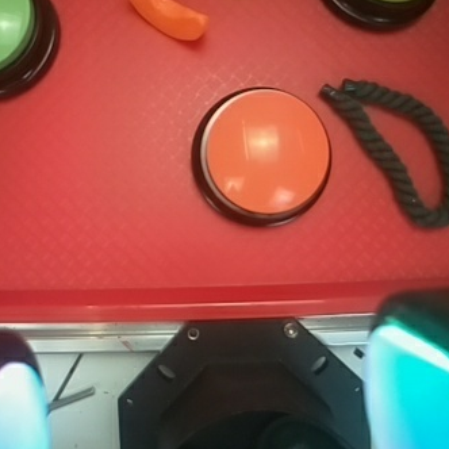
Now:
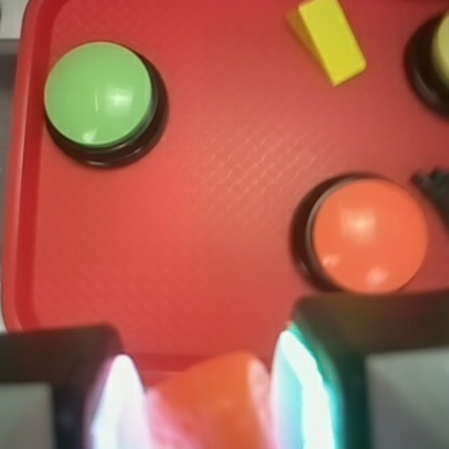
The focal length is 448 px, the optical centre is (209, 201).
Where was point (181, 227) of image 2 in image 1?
[78, 156]
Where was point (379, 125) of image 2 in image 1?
[284, 38]
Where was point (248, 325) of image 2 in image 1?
[151, 252]
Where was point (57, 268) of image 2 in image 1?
out of view
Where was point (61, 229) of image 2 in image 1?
out of view
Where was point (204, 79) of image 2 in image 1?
out of view
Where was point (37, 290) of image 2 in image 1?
out of view
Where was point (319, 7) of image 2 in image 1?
out of view
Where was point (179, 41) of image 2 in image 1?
out of view
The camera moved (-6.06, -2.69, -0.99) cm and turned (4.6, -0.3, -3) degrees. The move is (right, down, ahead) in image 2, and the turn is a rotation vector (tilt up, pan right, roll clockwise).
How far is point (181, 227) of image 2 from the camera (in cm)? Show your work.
Same point in image 1: (78, 156)
Lens distortion: small
With the camera's turn undone = (78, 156) rotated by (-4.6, 0.3, 3) degrees = (83, 185)
Parallax in x = 83 - 181 = -98 px
Pixels from centre = 83 - 209 = -126 px
Depth = (focal length × move right - pixels from centre × move ahead) / parallax = (448 × (-6.06) - (-126) × (-0.99)) / (-98) = (-2714.88 - 124.74) / (-98) = -2839.62 / (-98) = 29.0 cm
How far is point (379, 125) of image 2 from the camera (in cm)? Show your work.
Same point in image 1: (284, 38)
Lens distortion: small
With the camera's turn undone = (284, 38) rotated by (-4.6, 0.3, 3) degrees = (292, 82)
Parallax in x = 292 - 379 = -87 px
Pixels from centre = 292 - 209 = 83 px
Depth = (focal length × move right - pixels from centre × move ahead) / parallax = (448 × (-6.06) - 83 × (-0.99)) / (-87) = (-2714.88 - (-82.17)) / (-87) = -2632.71 / (-87) = 30.3 cm
